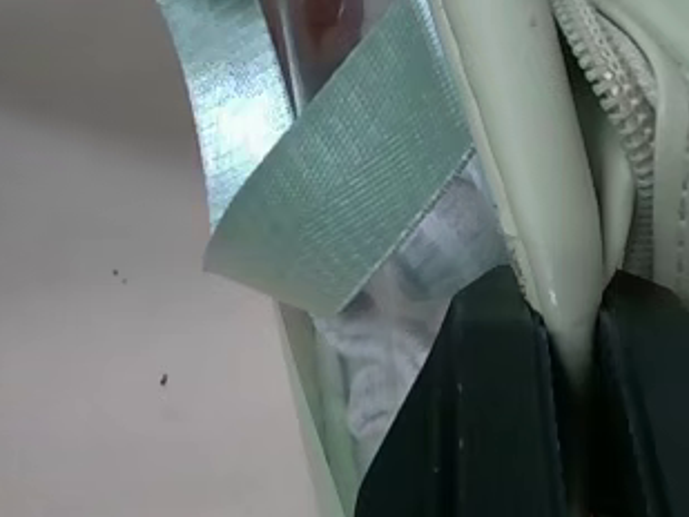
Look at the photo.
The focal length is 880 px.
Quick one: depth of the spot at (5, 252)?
25.6 centimeters.
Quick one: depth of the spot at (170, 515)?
22.1 centimeters.
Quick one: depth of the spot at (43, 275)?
25.2 centimeters.
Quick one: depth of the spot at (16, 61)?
28.5 centimeters.
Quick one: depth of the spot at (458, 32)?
8.4 centimeters.
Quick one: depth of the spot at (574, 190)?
7.9 centimeters.
